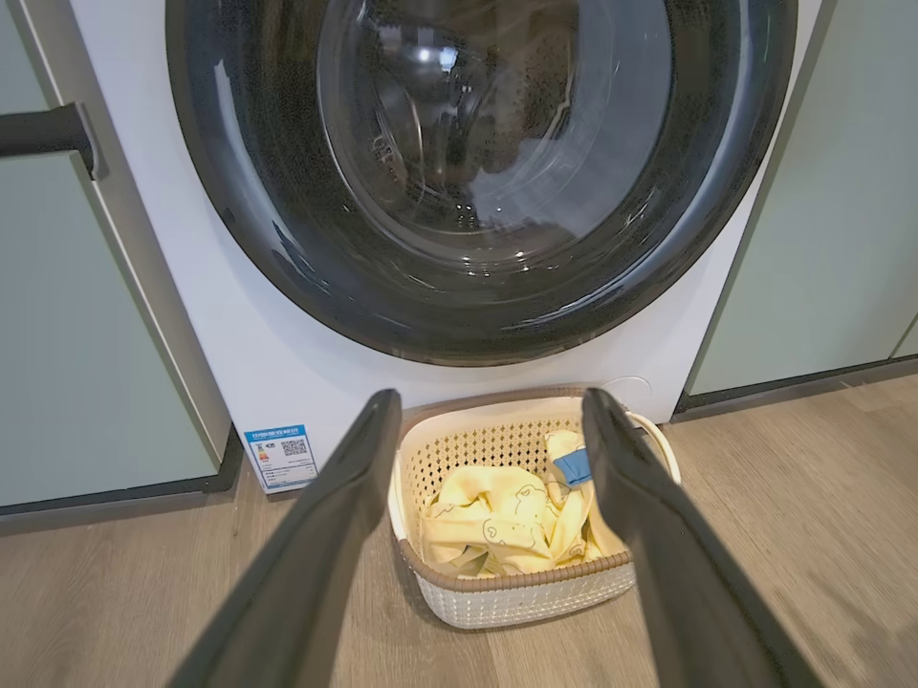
Operator: Across, is the blue-white sticker at <279, 445> bigger than 1.3 inches? True or false?
Robot: true
Operator: what is distance of the basket at <483, 431> to the camera
Answer in inches. No need to be exact.
Robot: about 24 inches
Operator: Estimate the camera's range to the washing machine at <449, 175>. Answer in inches. No need to be exact.
Robot: about 17 inches
